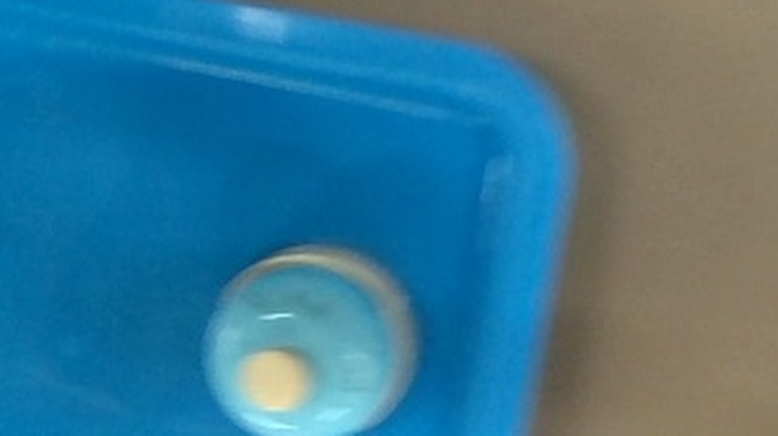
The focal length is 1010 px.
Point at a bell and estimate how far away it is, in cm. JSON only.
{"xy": [307, 346], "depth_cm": 30.3}
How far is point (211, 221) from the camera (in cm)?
34.3
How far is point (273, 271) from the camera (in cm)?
31.3
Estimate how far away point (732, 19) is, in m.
0.30
